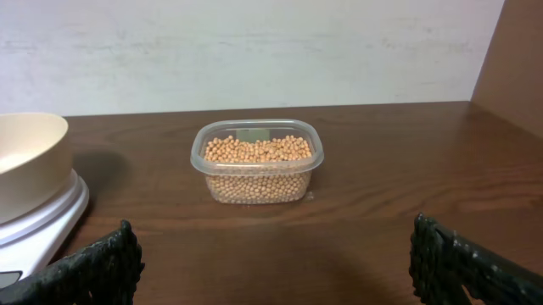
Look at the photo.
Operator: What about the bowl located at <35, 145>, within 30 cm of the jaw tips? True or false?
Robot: False
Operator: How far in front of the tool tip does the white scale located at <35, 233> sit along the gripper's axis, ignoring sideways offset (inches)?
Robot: About 5.8 in, forward only.
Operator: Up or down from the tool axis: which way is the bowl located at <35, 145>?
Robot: In the gripper frame, the vertical direction toward the bowl located at <35, 145> is down.
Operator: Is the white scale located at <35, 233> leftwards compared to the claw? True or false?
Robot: True
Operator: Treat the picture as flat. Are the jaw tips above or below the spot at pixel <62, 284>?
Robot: The jaw tips appear above the spot at pixel <62, 284> in the picture.
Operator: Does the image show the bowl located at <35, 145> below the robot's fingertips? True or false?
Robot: False.
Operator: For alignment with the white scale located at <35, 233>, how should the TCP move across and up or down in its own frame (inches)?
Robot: It's 9.5 in to the left and 4.8 in down in the gripper's frame.
